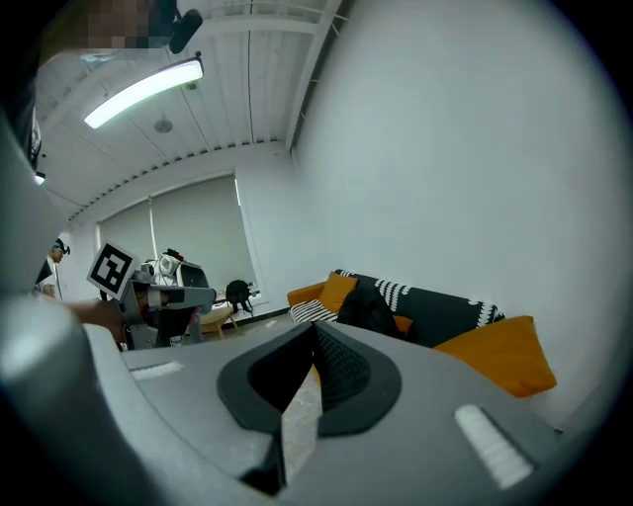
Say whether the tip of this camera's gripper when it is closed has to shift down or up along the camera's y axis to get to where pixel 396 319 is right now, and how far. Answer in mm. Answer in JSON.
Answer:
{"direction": "down", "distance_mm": 357}

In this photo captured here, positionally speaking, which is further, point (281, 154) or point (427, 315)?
point (281, 154)

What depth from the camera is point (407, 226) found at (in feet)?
2.479

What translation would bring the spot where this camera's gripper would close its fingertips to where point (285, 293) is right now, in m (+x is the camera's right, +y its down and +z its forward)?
(-0.444, 0.609, 2.104)

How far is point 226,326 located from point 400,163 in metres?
2.762

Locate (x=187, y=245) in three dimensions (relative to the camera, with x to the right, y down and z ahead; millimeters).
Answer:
(-2036, -66, 1969)

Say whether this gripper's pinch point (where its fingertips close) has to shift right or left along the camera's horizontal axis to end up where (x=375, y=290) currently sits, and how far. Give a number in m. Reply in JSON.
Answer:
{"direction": "right", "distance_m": 0.306}

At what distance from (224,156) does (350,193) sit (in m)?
2.106

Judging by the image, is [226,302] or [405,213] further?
[226,302]

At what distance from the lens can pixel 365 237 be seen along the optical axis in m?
1.142

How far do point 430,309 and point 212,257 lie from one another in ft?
8.672

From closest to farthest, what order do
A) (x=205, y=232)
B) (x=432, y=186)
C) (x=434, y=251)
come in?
1. (x=432, y=186)
2. (x=434, y=251)
3. (x=205, y=232)

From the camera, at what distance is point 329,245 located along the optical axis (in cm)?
175.4

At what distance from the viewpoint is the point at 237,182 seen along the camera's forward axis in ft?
6.611

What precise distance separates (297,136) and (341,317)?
8.198ft

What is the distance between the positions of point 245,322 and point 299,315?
122.3 cm

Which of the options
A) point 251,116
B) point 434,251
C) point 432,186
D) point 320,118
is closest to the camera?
point 432,186

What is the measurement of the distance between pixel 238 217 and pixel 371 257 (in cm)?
202.2

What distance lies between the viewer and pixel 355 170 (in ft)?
3.468

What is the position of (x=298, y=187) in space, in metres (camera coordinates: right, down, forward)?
(-0.265, -0.993, 2.266)

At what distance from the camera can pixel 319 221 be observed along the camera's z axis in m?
1.851

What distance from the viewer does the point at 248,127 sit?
164.9 centimetres

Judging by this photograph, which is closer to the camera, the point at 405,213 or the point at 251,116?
the point at 405,213

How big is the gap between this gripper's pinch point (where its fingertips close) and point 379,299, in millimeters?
669

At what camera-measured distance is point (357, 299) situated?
2.371ft

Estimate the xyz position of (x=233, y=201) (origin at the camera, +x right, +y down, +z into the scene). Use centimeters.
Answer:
(-128.7, -77.5, 215.3)

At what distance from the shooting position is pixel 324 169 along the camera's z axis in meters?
1.484
